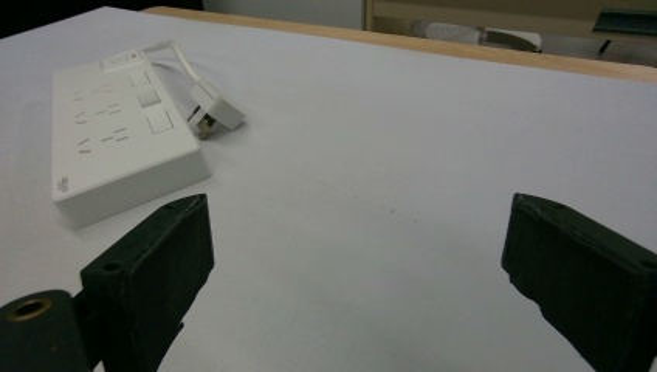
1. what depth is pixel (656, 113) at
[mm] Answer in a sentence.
In camera coordinates, pixel (656, 113) has a depth of 259mm.
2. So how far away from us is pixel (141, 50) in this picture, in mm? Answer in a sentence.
From where the picture was taken, pixel (141, 50) is about 346mm away.
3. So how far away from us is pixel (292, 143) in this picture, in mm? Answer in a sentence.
From where the picture was taken, pixel (292, 143) is about 254mm away.
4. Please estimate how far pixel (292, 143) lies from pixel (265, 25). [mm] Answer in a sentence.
The estimated distance from pixel (265, 25) to pixel (292, 143) is 360mm.
